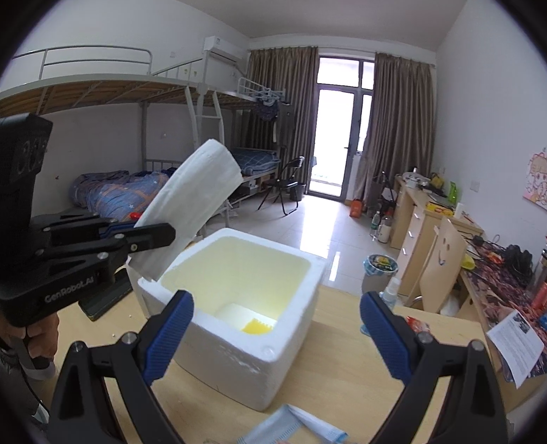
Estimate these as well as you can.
Q1. So how far is the yellow sponge at (258, 326) from the foam box at (240, 358) (cm)? A rough figure will do. Digits only.
A1. 16

Q2. Distance from camera: which is greater, the spot at (356, 65) or the wooden table at (339, 379)?
A2. spot at (356, 65)

Q3. I want to know how far the yellow sponge at (258, 326) is from the camera. [cm] A rough figure will do. Digits only.
A3. 31

Q4. Is the foam box at (240, 358) more remote from the camera than the spot at (245, 411)?
A4. No

Q5. is the spot at (261, 235) closer than 300 centimetres to the camera
A5. Yes

Q6. Find the distance between the spot at (327, 253) and the camera. [cm] A rough figure will do. Digits only.
A6. 207

Q7. From this vantage point, how far off is the spot at (217, 103) (cm)? A rough figure will do. Digits only.
A7. 180

Q8. Is the spot at (339, 295) farther from the camera than the spot at (214, 220), or is it the other way around?
A8. spot at (214, 220)

